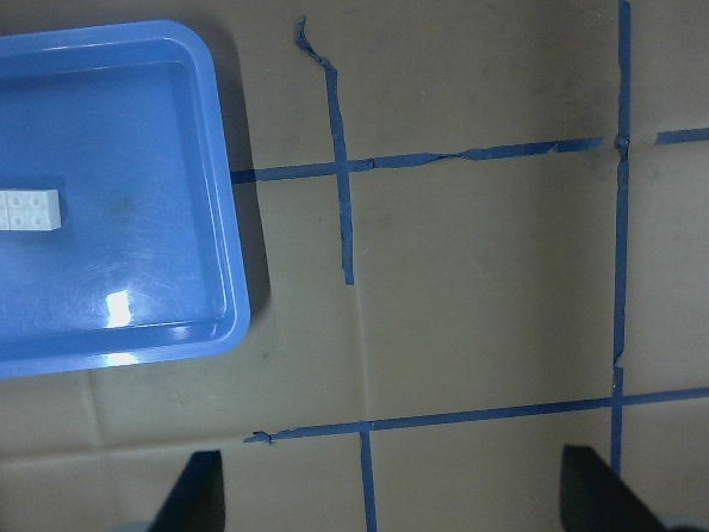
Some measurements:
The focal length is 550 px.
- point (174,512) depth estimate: 4.5 inches
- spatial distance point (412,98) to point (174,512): 15.5 inches
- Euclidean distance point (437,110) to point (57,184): 12.6 inches
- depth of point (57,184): 17.9 inches
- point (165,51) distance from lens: 16.6 inches
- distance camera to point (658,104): 18.1 inches
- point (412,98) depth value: 17.7 inches
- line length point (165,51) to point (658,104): 15.8 inches
